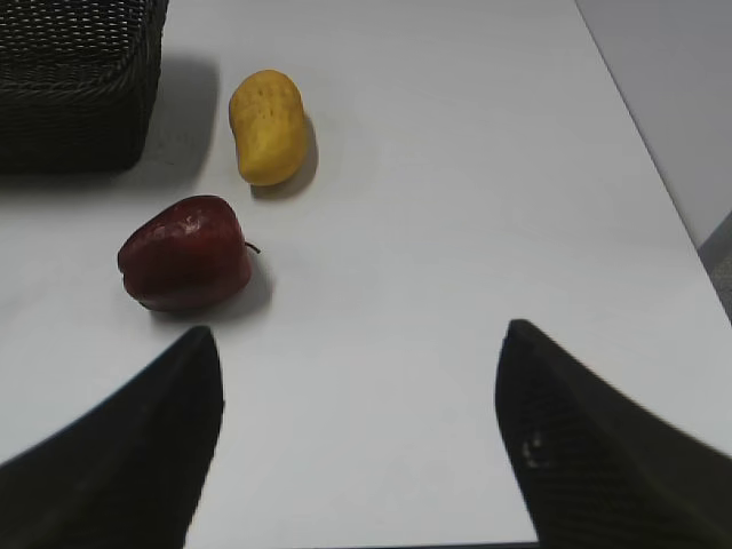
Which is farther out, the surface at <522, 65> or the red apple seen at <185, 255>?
The surface at <522, 65> is further.
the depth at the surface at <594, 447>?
Maybe 7.8 cm.
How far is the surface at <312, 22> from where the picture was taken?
I'd estimate 58.8 cm.
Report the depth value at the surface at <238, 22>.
Close to 58.3 cm.
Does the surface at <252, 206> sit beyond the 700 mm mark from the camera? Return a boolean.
false
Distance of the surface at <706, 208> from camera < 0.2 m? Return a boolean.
false
